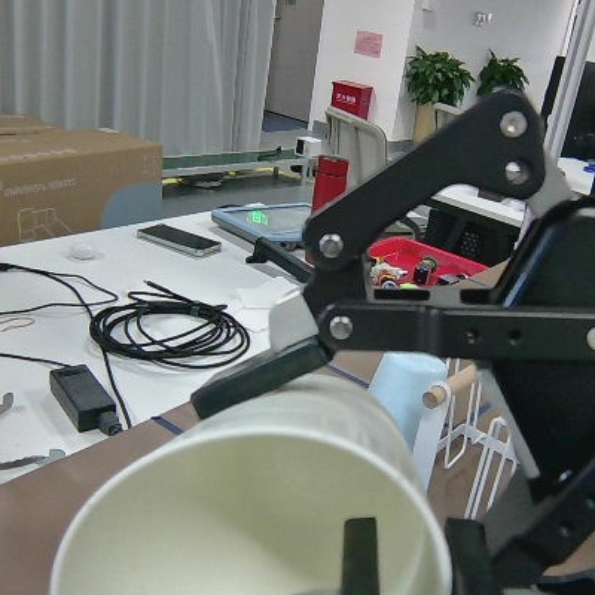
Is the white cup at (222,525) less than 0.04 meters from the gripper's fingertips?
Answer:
No
